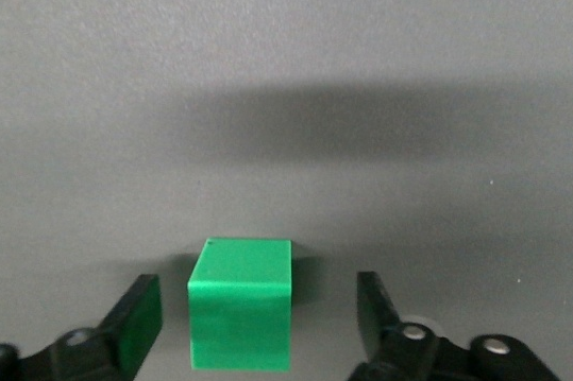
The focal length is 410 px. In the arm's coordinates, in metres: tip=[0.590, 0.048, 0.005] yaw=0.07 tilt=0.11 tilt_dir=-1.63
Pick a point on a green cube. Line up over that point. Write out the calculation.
Green cube: at (240, 305)
Going straight down, the gripper lands at: (260, 306)
Gap right in the picture ≈ -0.004 m
Gap up in the picture ≈ 0.014 m
Picture right, in the arm's axes = (cos(yaw), sin(yaw)) = (cos(0.07), sin(0.07)) = (0.998, 0.070)
Picture up, in the arm's axes = (-sin(yaw), cos(yaw)) = (-0.070, 0.998)
Move = gap right * picture right + gap up * picture up = -0.004 * (0.998, 0.070) + 0.014 * (-0.070, 0.998) = (-0.005, 0.014) m
New position = tip + move = (0.590, 0.048) + (-0.005, 0.014) = (0.585, 0.062) m
Distance to move = sqrt((-0.005)^2 + 0.014^2) = 0.015 m
Already lined up (within 0.02 m)? 0.015 < 0.02, so yes
